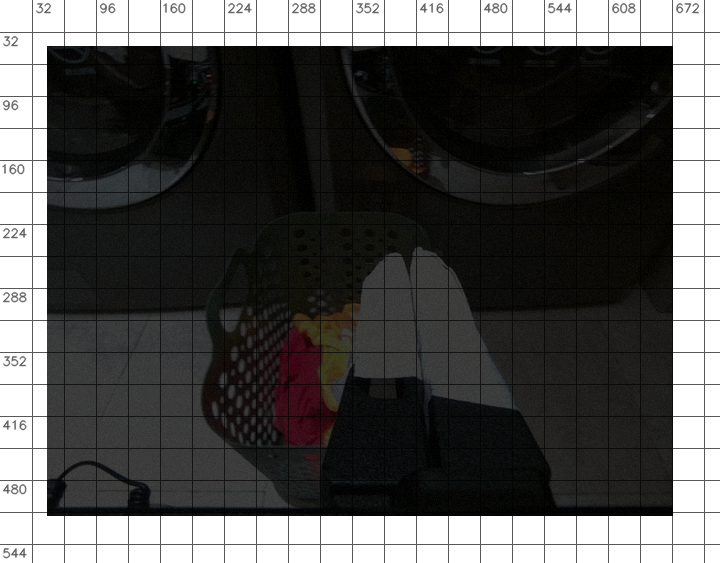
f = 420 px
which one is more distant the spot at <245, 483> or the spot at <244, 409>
spot at <245, 483>
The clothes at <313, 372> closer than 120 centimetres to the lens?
yes
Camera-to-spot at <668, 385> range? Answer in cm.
78.2
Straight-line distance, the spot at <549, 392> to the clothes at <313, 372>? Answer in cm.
45.7
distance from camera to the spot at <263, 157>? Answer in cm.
70.8
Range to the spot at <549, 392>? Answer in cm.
79.0
